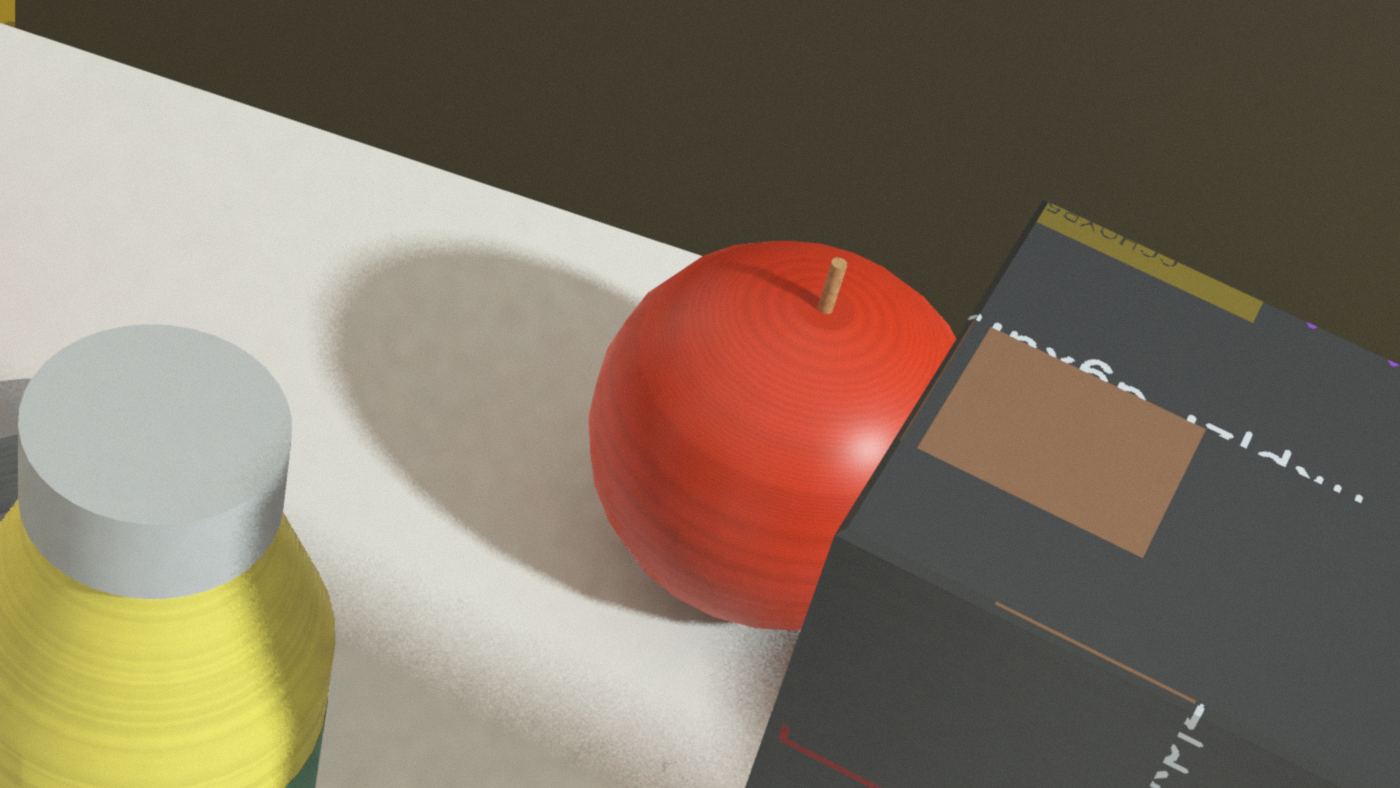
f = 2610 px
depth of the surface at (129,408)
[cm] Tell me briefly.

The depth is 29.2 cm.

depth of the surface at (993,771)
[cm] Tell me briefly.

The depth is 25.1 cm.

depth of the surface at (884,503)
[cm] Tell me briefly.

The depth is 24.3 cm.

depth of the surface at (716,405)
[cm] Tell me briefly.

The depth is 40.8 cm.

